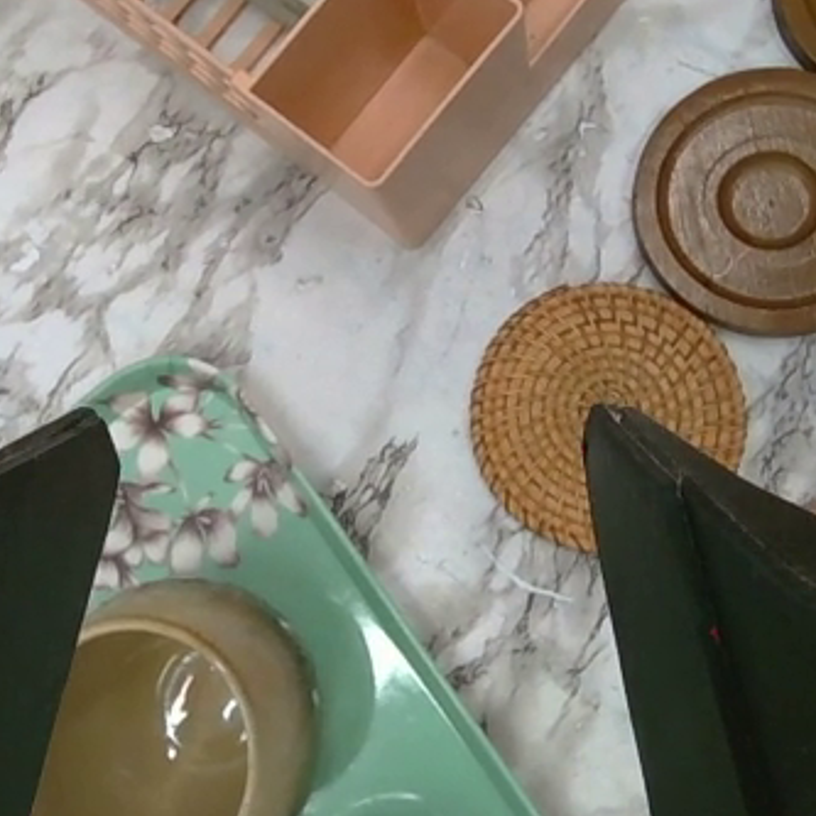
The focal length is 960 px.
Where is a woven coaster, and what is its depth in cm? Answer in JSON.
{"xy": [584, 346], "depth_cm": 38.6}
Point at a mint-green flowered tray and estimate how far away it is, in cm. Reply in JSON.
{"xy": [415, 792], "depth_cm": 36.6}
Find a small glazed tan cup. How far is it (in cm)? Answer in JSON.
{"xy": [180, 755], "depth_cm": 37.2}
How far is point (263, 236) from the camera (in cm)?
42.7
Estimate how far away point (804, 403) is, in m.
0.37
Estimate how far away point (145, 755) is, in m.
0.36
